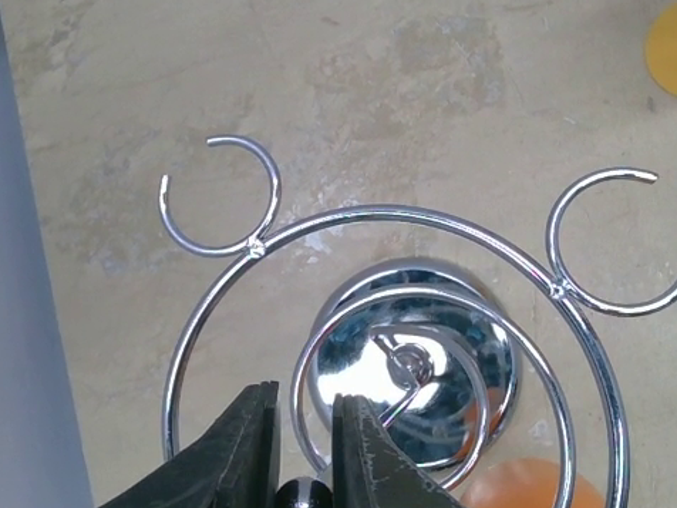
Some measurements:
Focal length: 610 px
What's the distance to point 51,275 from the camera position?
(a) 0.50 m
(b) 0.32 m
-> (a) 0.50 m
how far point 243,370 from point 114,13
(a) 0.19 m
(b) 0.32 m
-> (b) 0.32 m
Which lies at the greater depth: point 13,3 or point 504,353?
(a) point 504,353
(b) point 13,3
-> (b) point 13,3
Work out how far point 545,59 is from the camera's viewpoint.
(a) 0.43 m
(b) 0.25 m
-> (a) 0.43 m
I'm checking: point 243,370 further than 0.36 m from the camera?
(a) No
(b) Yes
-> (b) Yes
